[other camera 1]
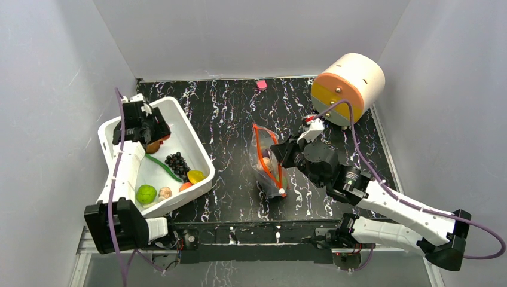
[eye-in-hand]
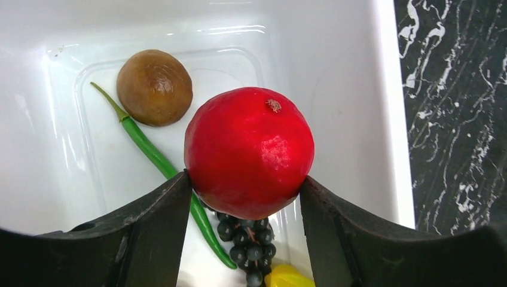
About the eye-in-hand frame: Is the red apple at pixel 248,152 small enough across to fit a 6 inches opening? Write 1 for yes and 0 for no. 1
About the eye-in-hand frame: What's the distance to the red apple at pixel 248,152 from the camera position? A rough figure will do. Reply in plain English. 5 inches or so.
